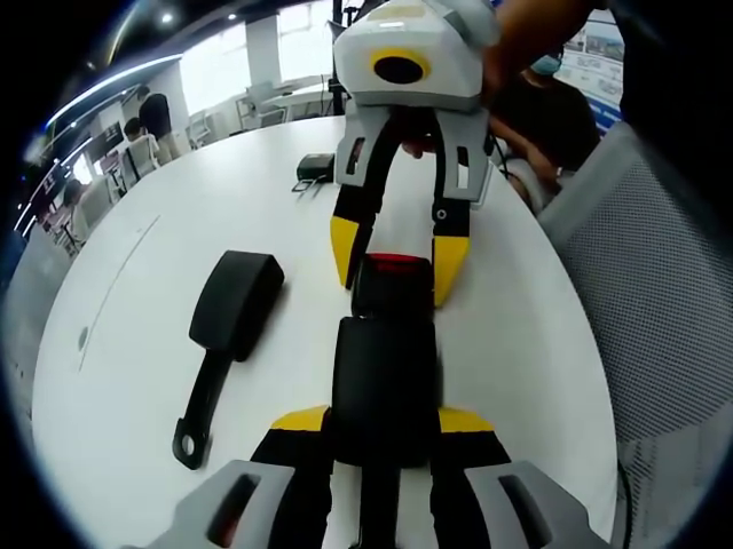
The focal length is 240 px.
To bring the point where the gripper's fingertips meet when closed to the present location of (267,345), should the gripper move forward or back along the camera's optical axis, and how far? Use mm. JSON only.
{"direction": "forward", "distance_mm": 29}

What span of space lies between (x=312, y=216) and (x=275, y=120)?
7.122 feet

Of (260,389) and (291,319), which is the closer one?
(260,389)

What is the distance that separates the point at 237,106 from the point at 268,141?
13.597 ft

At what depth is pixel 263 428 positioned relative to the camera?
0.371 ft

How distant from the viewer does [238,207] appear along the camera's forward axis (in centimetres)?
24.8

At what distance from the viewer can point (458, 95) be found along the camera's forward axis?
0.09 meters

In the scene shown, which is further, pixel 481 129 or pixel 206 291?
pixel 206 291

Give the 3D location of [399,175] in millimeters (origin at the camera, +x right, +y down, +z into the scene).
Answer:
(26, -146, 275)

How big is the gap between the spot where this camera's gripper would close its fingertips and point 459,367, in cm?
5.2

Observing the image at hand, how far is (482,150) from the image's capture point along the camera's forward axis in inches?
4.61

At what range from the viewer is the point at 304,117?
69.43 inches

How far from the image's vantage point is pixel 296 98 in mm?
1331

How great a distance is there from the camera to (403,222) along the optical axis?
216mm

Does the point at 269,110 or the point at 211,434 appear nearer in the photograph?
the point at 211,434

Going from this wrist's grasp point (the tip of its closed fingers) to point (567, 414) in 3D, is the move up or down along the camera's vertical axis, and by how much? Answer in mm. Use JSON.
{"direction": "down", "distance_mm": 22}

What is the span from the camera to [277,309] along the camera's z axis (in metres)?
0.16

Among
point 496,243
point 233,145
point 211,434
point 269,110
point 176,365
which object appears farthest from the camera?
point 269,110

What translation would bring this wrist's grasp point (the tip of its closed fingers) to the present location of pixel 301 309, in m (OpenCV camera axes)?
(-0.056, -0.047, 0.046)

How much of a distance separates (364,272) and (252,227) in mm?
152

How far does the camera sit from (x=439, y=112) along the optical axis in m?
0.12

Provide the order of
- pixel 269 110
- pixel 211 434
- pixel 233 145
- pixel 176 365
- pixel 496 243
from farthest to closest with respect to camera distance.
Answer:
1. pixel 269 110
2. pixel 233 145
3. pixel 496 243
4. pixel 176 365
5. pixel 211 434

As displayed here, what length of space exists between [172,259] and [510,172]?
0.88 m

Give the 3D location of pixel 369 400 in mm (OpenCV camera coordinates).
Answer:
(-4, 46, 96)

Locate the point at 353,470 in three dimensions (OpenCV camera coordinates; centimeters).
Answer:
(-1.3, 9.3, 10.1)

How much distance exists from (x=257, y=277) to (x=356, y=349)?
3.38 inches

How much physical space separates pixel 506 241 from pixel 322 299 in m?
0.17
